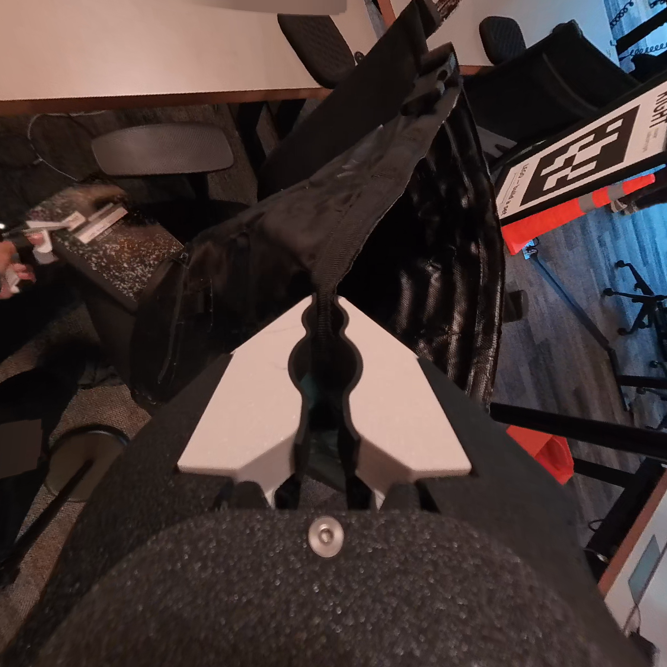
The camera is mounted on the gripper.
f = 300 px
[request] What is the distance between the camera and the spot at pixel (x=635, y=72)? (in cm) Roughly is fine.
[reply] 222 centimeters.
[request] Which is the closer of the two, the spot at pixel (x=332, y=127) or the spot at pixel (x=415, y=156)?
[reply] The spot at pixel (x=415, y=156).
[request] In terms of depth, which comes first from the camera: the spot at pixel (x=76, y=62) or the spot at pixel (x=439, y=222)?
[reply] The spot at pixel (x=439, y=222).
[request] Depth order question: does the spot at pixel (x=533, y=323) come after the spot at pixel (x=439, y=68) going away from the camera? (yes/no)
[reply] Yes.
[request] I need the actual distance from the spot at pixel (x=439, y=68) to the spot at pixel (x=635, y=72), not the on-screen one. (in cm) Roughly is fine.
[reply] 347 centimeters.
